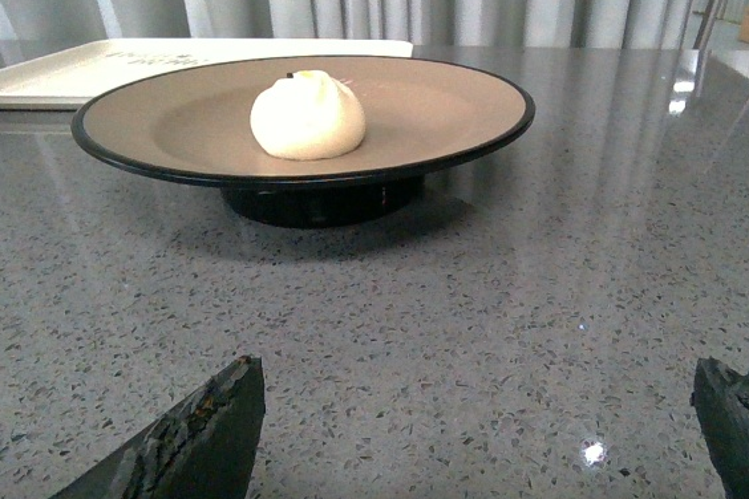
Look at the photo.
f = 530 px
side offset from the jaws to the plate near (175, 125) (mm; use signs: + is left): 145
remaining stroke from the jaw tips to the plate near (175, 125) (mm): 208
